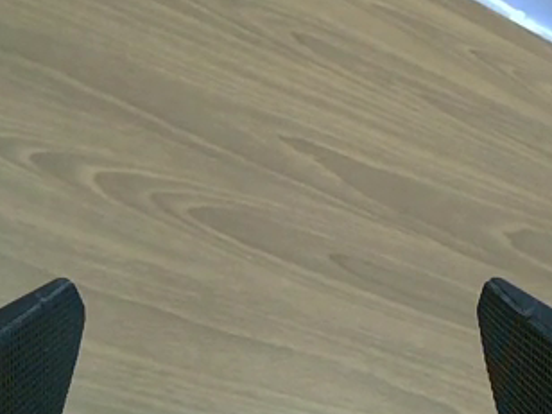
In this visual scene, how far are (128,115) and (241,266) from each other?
114 millimetres

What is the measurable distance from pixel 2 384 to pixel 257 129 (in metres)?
0.361

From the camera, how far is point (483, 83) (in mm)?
586

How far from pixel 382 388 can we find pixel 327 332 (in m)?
0.048

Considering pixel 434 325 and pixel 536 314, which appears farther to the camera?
pixel 434 325

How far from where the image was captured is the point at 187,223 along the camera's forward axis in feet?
1.363

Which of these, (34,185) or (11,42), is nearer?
(34,185)

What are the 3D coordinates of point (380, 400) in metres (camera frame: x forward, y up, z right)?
(0.417, -0.116, 0.063)

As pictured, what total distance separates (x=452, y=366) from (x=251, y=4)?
0.954 ft

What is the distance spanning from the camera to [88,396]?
0.351m

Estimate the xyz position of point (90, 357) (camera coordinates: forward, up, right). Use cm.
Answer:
(36.0, -7.6, -9.4)

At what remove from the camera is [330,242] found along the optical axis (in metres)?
0.451

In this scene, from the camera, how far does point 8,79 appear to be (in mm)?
407

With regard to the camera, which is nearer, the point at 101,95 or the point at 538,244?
the point at 101,95

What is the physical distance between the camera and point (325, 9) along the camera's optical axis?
0.544 meters

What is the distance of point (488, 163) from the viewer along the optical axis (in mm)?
546

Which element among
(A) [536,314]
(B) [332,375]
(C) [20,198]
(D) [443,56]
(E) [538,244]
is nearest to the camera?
(A) [536,314]

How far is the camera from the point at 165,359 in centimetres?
37.5

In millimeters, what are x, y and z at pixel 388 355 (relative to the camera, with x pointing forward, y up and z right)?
(432, -92, 70)

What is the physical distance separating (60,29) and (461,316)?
318 millimetres

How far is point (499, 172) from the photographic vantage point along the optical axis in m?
0.547

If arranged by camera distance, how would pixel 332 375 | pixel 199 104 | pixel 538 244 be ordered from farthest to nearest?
pixel 538 244, pixel 199 104, pixel 332 375

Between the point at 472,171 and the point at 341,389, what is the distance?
21.6 centimetres
